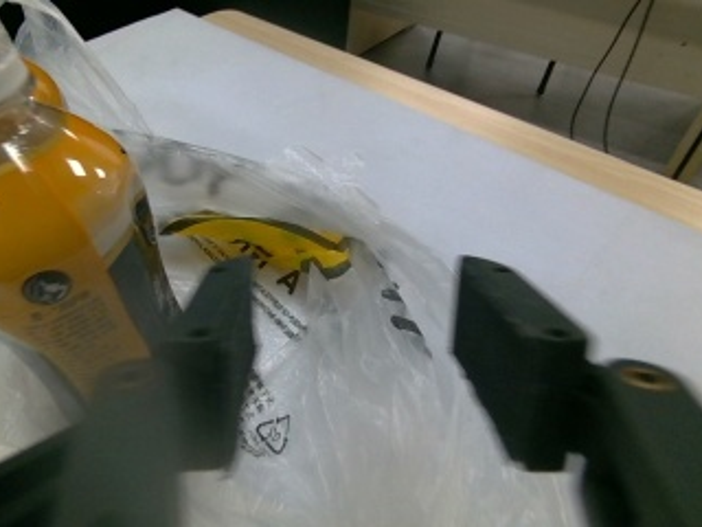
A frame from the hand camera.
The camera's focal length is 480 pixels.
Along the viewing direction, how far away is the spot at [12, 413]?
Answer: ~200 millimetres.
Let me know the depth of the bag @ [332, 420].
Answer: ~203 millimetres.
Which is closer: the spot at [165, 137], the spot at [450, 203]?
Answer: The spot at [450, 203].
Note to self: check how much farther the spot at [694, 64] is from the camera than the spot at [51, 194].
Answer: ~1057 millimetres.
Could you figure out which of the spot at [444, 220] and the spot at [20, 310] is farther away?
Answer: The spot at [444, 220].
